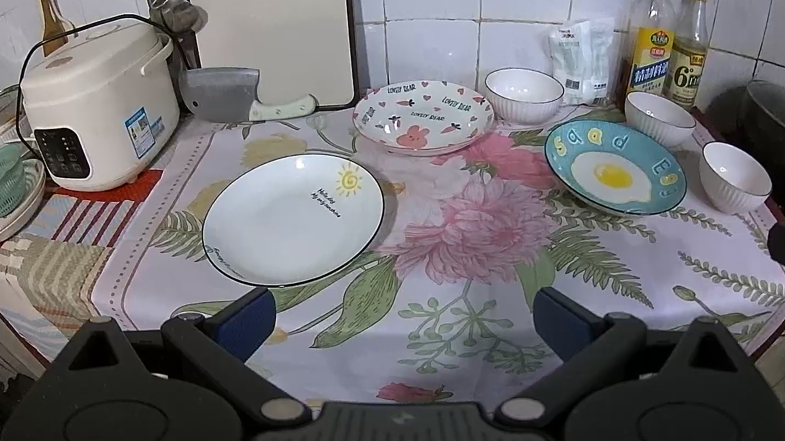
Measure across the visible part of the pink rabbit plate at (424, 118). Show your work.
Actual size ≈ 19.9 cm
Edges: (353, 118), (493, 118)
Apparent size = 493 - 353 = 140 px
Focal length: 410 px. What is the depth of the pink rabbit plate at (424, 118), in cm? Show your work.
Depth = focal length * actual size / apparent size = 410 * 19.9 / 140 = 58.3 cm
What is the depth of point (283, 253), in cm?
42.4
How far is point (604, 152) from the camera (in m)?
0.53
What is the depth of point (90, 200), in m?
0.51
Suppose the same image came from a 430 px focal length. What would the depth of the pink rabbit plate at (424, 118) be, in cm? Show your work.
Depth = focal length * actual size / apparent size = 430 * 19.9 / 140 = 61.1 cm
